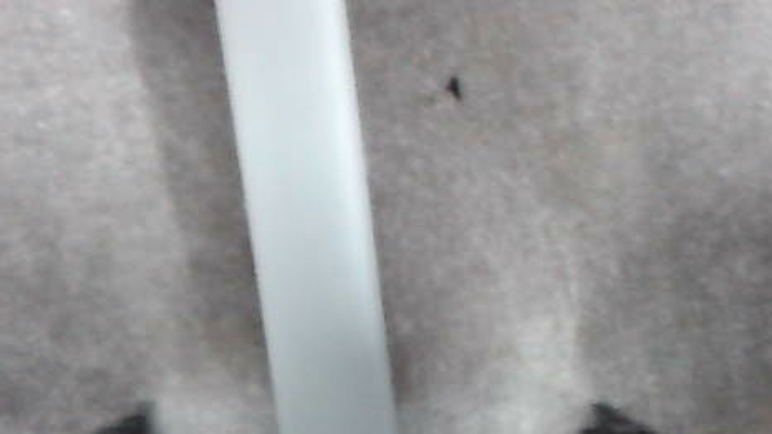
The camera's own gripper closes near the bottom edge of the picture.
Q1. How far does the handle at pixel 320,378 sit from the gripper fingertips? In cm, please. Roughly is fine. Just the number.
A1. 2

